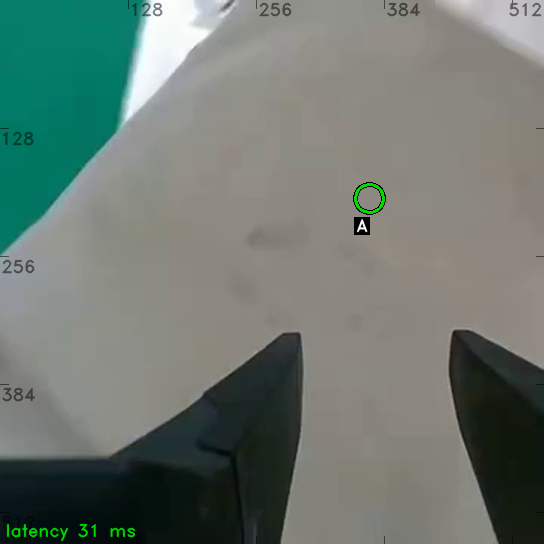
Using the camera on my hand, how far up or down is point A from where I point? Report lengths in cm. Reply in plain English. Point A is 1.1 centimeters up.
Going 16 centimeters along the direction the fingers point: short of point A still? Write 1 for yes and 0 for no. 0
